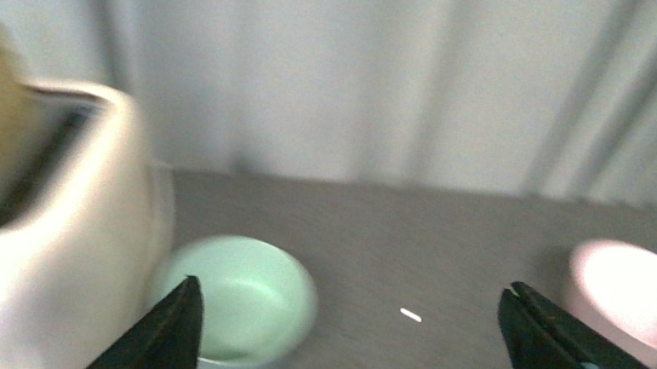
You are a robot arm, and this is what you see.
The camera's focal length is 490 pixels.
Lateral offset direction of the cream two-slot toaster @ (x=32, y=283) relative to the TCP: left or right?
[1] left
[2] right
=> 1
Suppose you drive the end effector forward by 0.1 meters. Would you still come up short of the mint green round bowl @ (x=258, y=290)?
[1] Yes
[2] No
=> 1
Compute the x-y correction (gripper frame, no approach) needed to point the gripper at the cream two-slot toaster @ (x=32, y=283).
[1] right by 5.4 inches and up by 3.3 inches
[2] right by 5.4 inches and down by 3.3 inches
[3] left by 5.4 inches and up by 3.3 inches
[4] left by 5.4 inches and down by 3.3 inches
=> 4
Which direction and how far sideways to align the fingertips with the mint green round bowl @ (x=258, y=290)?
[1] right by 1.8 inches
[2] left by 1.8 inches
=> 2
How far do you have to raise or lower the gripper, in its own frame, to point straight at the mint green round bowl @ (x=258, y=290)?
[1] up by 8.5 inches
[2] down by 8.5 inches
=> 2
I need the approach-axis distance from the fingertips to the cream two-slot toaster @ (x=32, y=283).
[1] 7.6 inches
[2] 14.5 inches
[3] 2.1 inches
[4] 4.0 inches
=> 4
